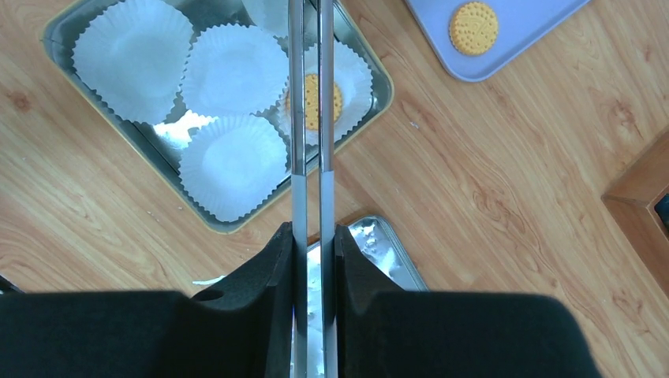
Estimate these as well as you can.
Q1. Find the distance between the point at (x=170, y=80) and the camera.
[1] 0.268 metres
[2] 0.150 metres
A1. 1

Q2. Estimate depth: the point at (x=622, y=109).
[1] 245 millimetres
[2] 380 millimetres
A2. 2

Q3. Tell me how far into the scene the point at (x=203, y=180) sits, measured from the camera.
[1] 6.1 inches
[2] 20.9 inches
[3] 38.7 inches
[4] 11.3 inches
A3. 4

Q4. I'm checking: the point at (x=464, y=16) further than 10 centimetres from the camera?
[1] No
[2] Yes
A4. 2

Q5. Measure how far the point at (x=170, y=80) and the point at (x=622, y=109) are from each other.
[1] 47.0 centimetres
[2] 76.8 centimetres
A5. 1

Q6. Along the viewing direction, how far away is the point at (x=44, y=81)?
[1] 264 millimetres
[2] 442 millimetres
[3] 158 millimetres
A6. 1

